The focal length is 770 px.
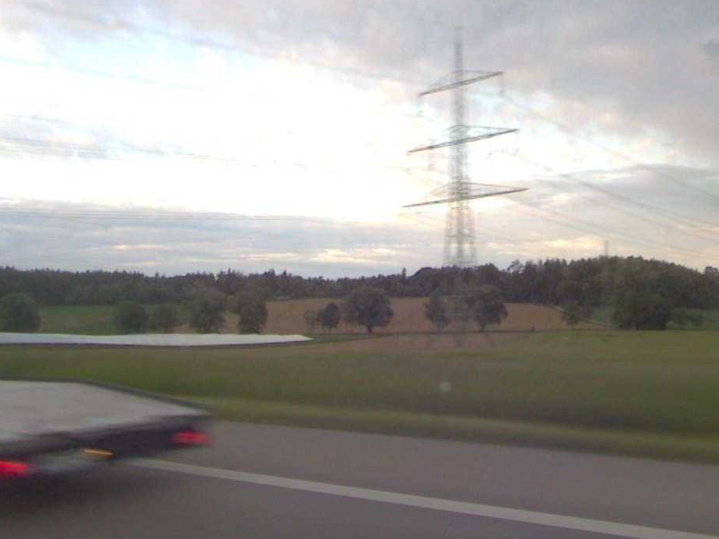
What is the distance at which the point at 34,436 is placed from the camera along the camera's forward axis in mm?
5412

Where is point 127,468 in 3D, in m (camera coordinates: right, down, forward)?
(-1.60, 1.33, 5.41)

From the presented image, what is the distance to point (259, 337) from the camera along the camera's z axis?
23817 millimetres

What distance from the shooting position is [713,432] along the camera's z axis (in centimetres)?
955

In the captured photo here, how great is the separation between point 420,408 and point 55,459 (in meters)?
7.67

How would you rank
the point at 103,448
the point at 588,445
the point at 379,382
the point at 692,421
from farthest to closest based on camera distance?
the point at 379,382 → the point at 692,421 → the point at 588,445 → the point at 103,448

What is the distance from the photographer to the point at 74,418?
6115 mm

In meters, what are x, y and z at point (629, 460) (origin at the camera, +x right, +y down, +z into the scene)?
(2.92, 1.98, 7.99)

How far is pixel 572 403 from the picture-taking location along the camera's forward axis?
1093cm

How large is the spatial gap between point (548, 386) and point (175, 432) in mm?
7953

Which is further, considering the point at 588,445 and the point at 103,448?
the point at 588,445

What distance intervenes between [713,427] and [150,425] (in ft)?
23.6

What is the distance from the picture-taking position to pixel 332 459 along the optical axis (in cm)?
830

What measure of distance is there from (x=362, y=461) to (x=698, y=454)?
3.62 meters

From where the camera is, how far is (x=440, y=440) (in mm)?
9588

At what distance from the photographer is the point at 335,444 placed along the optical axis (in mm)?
9287

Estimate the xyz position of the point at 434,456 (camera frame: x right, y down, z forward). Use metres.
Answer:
(0.84, 1.99, 8.36)

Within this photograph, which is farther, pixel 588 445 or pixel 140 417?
pixel 588 445

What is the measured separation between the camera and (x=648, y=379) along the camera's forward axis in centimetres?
1182

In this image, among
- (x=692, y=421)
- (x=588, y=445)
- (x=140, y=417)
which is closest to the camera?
(x=140, y=417)

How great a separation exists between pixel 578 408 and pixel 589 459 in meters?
2.81

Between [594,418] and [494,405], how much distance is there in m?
1.63

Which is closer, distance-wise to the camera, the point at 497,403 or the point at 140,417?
the point at 140,417
